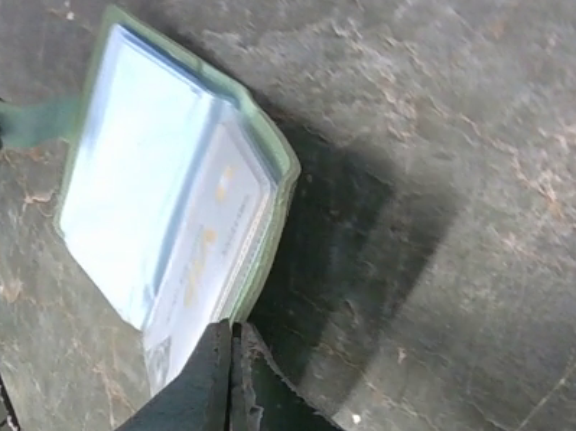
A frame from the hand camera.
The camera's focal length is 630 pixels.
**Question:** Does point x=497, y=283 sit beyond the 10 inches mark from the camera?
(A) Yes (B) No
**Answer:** (B) No

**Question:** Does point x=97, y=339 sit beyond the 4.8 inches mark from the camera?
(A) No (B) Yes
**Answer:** (B) Yes

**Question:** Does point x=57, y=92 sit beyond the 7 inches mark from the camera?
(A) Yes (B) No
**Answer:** (A) Yes

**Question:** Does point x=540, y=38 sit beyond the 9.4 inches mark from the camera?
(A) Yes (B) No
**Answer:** (B) No

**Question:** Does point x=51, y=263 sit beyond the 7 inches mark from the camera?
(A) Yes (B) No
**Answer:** (A) Yes

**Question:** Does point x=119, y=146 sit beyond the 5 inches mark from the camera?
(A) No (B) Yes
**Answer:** (B) Yes

